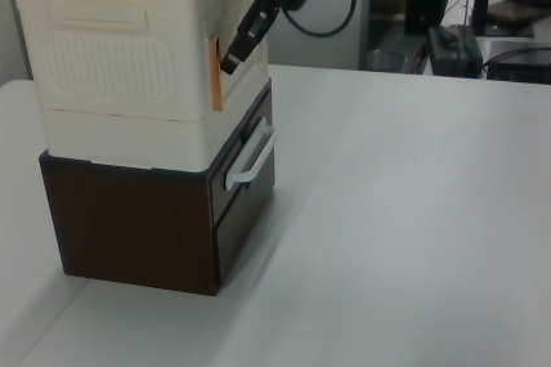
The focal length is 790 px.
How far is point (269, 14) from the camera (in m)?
0.99
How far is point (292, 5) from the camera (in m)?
0.98
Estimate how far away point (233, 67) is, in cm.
107.5
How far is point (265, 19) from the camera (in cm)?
98.8
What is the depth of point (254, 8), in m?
1.01
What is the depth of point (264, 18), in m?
0.99
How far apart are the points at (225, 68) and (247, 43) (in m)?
0.07
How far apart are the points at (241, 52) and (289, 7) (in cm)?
8.7
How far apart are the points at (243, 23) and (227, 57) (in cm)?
5.9
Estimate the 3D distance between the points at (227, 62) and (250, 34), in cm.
8.7
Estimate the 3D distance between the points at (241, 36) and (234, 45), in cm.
2.9
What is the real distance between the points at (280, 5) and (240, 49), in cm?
8.1
